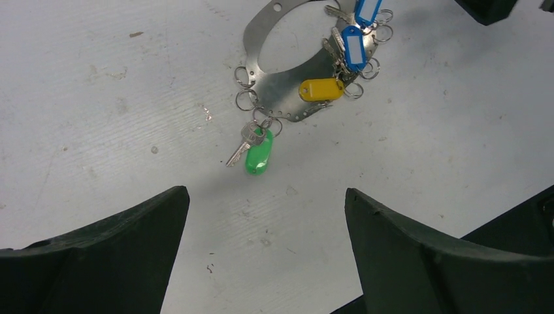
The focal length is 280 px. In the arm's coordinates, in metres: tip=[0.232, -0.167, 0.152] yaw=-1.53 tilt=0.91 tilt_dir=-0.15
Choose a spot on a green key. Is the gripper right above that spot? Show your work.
Green key: at (259, 153)
Where the gripper would land: (238, 177)
Error right in the image: about 0.020 m
Error up in the image: about 0.024 m
Image right, in the arm's axes = (cos(yaw), sin(yaw)) = (cos(-1.53), sin(-1.53)) = (0.041, -0.999)
Image up, in the arm's axes = (-sin(yaw), cos(yaw)) = (0.999, 0.041)
Move = error right * image right + error up * image up = 0.020 * (0.041, -0.999) + 0.024 * (0.999, 0.041) = (0.025, -0.019) m
Goal = tip + move = (0.232, -0.167) + (0.025, -0.019) = (0.257, -0.186) m
Distance to move = sqrt(0.025^2 + (-0.019)^2) = 0.031 m
Lined up (within 0.02 m)? 0.031 >= 0.02, so no
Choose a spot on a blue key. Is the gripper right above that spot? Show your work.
Blue key: at (353, 36)
Where the gripper would land: (238, 177)
Error right in the image: about 0.121 m
Error up in the image: about 0.152 m
Image right, in the arm's axes = (cos(yaw), sin(yaw)) = (cos(-1.53), sin(-1.53)) = (0.041, -0.999)
Image up, in the arm's axes = (-sin(yaw), cos(yaw)) = (0.999, 0.041)
Move = error right * image right + error up * image up = 0.121 * (0.041, -0.999) + 0.152 * (0.999, 0.041) = (0.157, -0.115) m
Goal = tip + move = (0.232, -0.167) + (0.157, -0.115) = (0.389, -0.282) m
Distance to move = sqrt(0.157^2 + (-0.115)^2) = 0.195 m
Lined up (within 0.02 m)? 0.195 >= 0.02, so no
